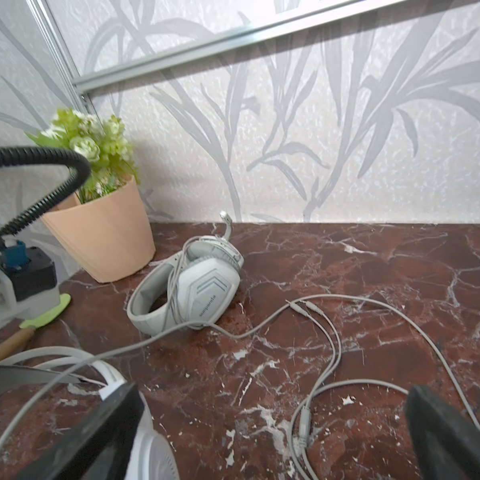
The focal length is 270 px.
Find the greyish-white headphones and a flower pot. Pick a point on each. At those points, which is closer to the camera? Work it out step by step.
Greyish-white headphones: at (197, 275), depth ≈ 40.9 cm
Flower pot: at (101, 231), depth ≈ 55.1 cm
Comparison: 40.9 < 55.1
Closer to the camera: greyish-white headphones
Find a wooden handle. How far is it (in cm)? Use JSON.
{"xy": [3, 351], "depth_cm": 46.0}
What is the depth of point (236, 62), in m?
0.585
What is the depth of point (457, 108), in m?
0.493
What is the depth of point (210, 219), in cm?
83.7
